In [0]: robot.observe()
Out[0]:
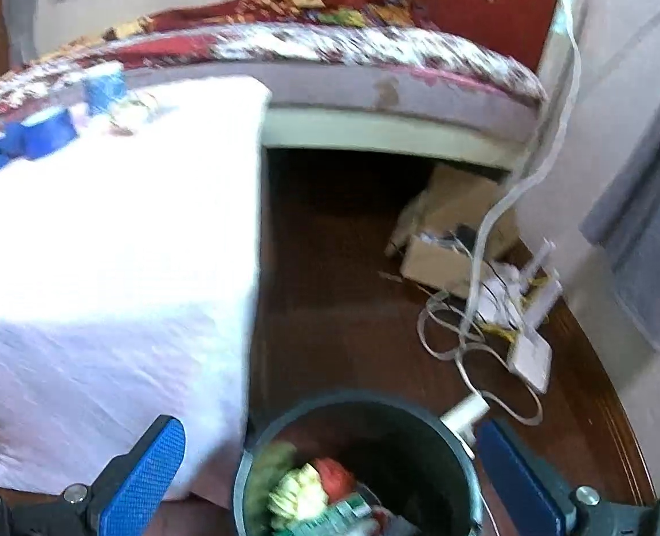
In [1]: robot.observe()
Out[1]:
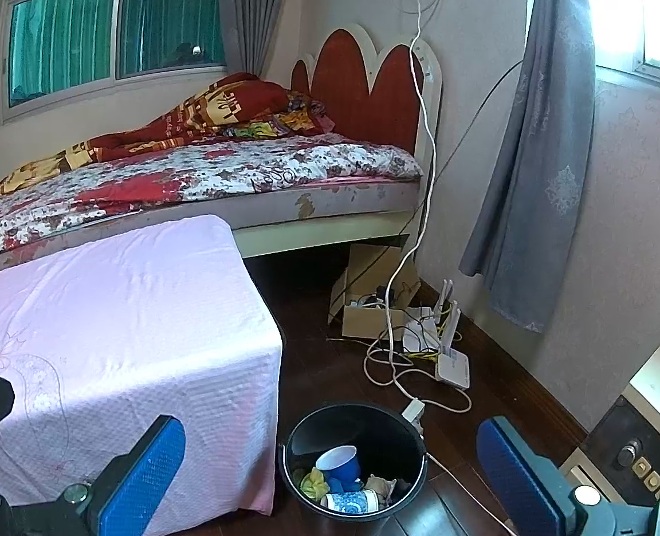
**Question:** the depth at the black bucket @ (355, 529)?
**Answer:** 18.8 in

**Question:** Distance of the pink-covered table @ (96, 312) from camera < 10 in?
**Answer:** nope

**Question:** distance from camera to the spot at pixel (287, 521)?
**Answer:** 23.2 in

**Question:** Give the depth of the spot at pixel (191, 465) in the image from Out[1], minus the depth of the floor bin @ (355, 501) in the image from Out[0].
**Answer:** 3.3 in

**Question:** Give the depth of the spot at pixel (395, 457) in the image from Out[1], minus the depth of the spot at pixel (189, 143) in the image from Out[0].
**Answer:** 10.7 in

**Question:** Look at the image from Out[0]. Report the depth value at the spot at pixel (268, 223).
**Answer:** 37.5 in

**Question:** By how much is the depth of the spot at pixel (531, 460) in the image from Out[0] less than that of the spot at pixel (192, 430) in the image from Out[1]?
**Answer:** 14.5 in

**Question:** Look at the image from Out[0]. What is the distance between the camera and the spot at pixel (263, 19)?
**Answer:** 46.6 in

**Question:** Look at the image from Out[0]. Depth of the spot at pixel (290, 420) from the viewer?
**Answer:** 12.9 in

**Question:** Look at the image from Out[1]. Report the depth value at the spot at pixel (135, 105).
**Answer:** 71.9 in

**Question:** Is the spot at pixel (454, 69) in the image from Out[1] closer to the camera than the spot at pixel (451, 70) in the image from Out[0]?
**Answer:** nope

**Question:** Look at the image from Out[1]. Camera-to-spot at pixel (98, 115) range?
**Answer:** 68.0 in

